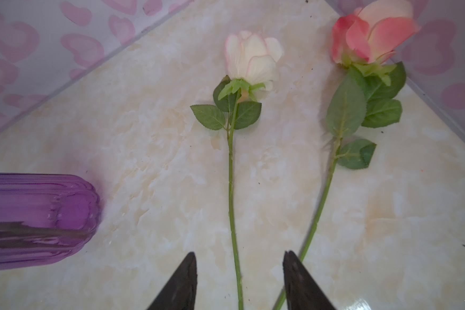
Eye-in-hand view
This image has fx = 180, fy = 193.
**Question:** Someone behind the camera is looking at the cream rose at (230, 174). Which way should they turn their head to see the coral rose at (327, 182), right or left?
**Answer:** Right.

**Question:** Would a gripper moving from the cream rose at (230, 174) to the coral rose at (327, 182) need to go leftward in the frame?
**Answer:** No.

